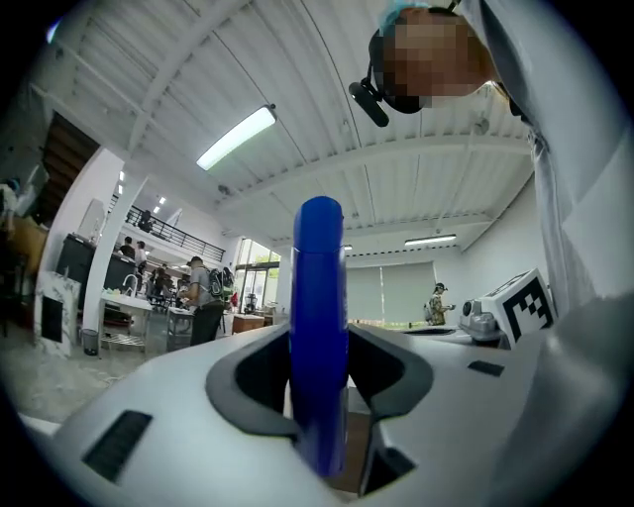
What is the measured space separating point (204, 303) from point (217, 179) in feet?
6.098

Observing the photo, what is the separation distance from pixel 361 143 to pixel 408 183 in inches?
39.19

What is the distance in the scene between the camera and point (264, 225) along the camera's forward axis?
3274 millimetres

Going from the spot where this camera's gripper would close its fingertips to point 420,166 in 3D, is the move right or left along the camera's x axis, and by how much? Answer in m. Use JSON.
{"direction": "right", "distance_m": 1.351}

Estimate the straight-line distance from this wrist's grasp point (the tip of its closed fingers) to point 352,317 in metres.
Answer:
4.967

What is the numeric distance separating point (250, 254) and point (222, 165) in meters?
4.405

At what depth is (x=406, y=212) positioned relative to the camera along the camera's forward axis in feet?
8.373

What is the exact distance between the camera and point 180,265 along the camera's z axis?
5.068 m

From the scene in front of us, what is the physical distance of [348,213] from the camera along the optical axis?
2.748 meters

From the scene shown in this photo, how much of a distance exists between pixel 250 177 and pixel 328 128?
133.5cm

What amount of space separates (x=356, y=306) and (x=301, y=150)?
4452 millimetres

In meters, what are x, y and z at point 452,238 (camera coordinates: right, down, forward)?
(2.744, -0.286, 2.468)

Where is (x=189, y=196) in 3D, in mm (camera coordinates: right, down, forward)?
(-2227, -960, 2016)

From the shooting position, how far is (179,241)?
15.465 ft

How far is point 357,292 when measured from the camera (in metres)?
4.697

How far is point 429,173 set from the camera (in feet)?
5.510

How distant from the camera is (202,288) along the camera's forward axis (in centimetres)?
156.1

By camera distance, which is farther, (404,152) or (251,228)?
(251,228)

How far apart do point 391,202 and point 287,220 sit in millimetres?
2044

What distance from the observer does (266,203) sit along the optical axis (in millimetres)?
2558

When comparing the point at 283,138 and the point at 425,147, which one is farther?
the point at 283,138

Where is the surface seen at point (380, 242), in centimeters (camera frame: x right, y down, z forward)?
(164.3, -26.3, 377.9)

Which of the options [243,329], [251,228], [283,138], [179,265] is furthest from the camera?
[179,265]

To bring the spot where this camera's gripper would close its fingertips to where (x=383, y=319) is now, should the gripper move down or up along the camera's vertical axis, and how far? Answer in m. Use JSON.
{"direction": "down", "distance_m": 2.014}

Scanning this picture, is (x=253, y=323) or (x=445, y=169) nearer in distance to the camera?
(x=445, y=169)

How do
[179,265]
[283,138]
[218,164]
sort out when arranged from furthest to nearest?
[179,265]
[218,164]
[283,138]

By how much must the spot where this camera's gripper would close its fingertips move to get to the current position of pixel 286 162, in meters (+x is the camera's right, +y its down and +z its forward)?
(-0.429, -1.227, 1.660)
